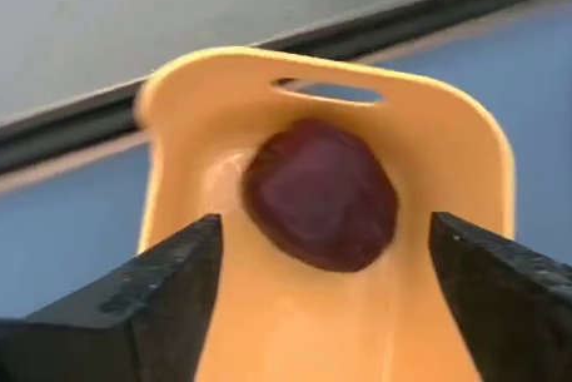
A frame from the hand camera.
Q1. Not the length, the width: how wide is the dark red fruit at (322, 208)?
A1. ~0.060 m.

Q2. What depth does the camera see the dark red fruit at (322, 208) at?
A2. ~0.174 m.

